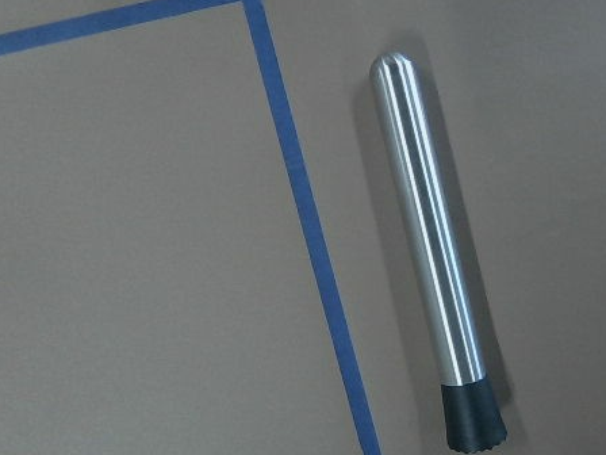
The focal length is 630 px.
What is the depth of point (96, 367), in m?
0.323
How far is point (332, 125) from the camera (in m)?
0.331
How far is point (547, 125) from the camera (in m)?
0.344
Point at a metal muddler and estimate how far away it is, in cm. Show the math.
Position in the image: (472, 419)
Edges: (382, 56), (480, 450)
Size in the image = sqrt((480 - 382)^2 + (450 - 56)^2) = 406 px
True size: about 20.7 cm
Distance from the camera = focal length * true size / size in the image = 630 * 20.7 / 406 = 32.1 cm
